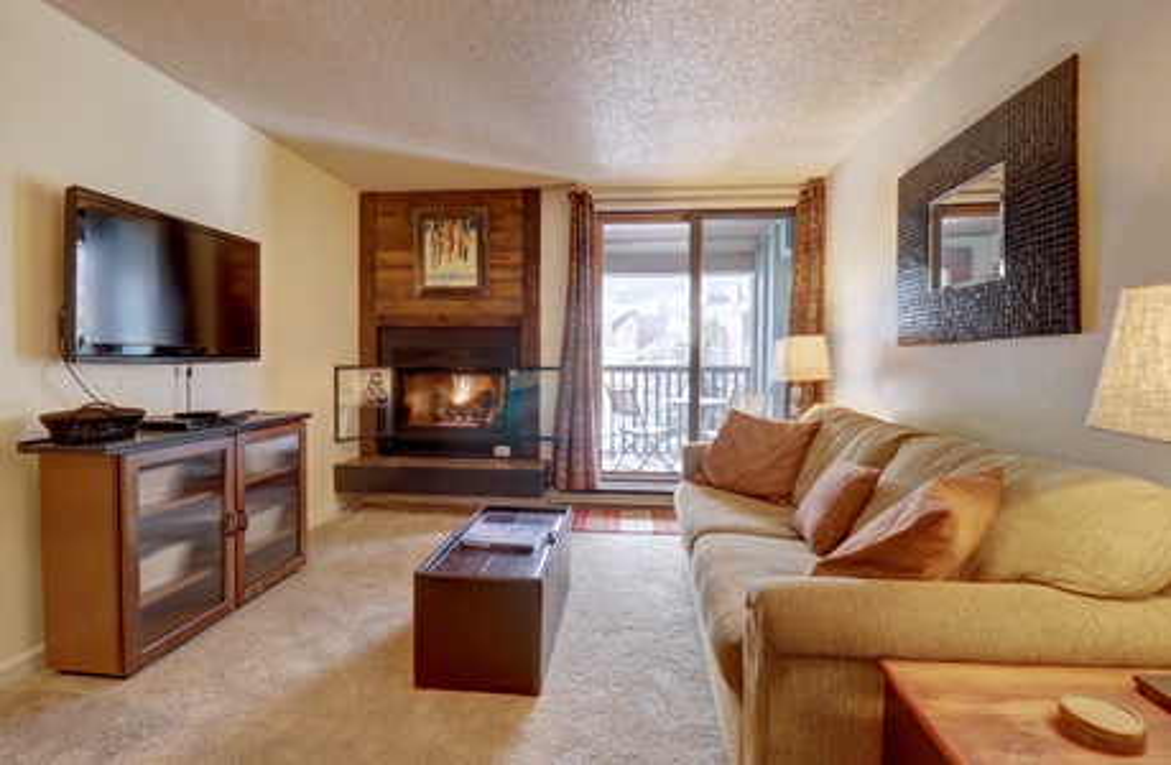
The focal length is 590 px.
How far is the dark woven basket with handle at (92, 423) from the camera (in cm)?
197.9
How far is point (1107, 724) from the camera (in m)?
0.89
